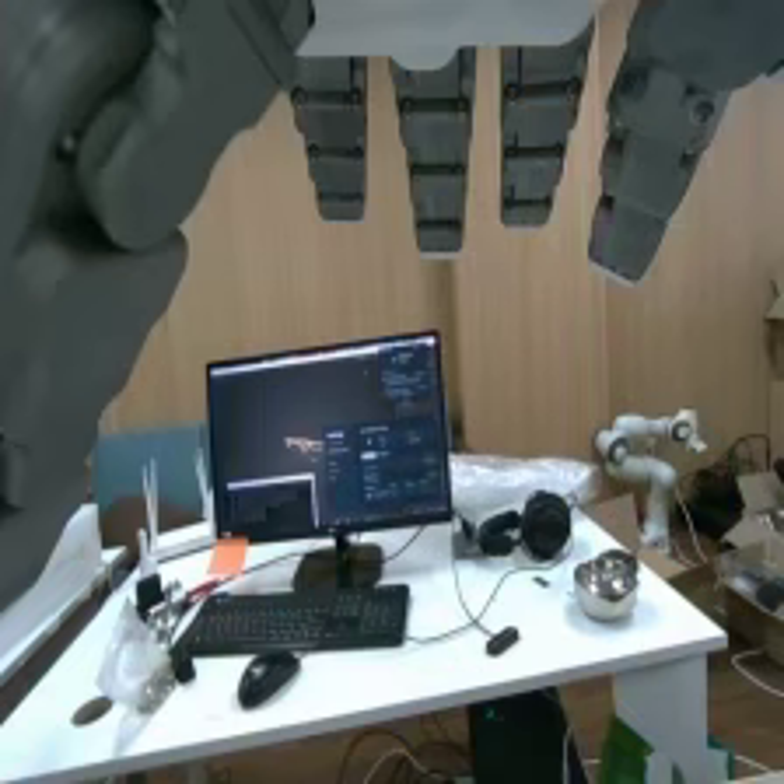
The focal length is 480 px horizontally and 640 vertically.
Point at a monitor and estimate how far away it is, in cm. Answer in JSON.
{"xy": [337, 442], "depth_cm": 109.7}
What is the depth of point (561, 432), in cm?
268.1
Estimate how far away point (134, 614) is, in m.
0.790
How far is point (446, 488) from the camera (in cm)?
108.4
